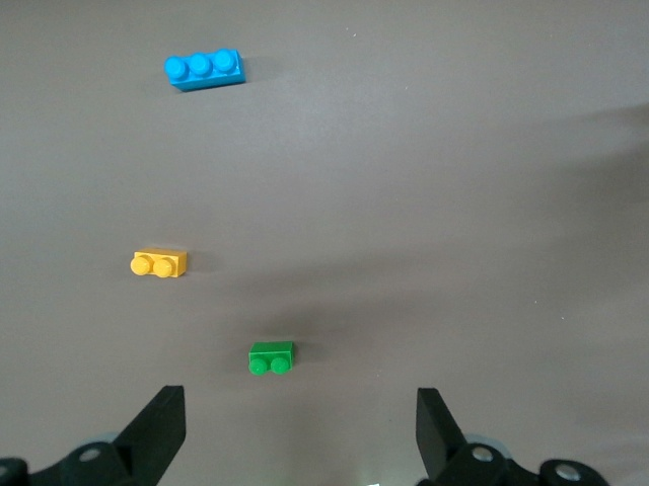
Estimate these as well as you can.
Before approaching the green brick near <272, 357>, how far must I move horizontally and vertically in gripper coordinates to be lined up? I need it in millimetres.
left 73 millimetres and down 140 millimetres
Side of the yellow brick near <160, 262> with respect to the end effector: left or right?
left
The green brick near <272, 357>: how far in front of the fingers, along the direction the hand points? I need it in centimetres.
41.2 centimetres
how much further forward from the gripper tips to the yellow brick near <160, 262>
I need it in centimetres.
38.5 centimetres
